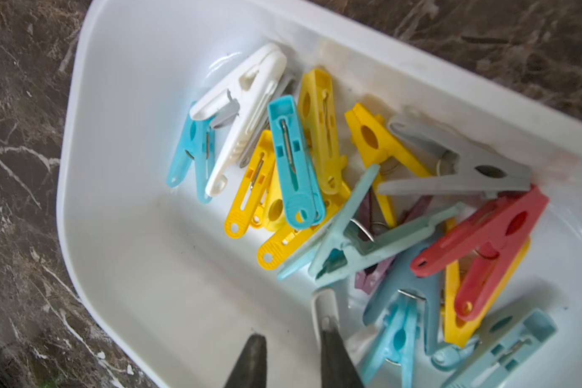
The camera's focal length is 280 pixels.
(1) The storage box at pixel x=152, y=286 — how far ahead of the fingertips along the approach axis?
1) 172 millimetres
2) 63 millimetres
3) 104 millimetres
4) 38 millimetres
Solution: 2)
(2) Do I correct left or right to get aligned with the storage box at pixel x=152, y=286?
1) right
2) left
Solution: 2)
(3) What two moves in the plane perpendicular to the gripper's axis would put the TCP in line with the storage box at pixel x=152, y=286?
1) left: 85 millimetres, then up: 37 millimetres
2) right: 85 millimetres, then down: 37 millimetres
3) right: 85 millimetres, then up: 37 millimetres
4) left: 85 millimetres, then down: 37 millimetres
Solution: 4)
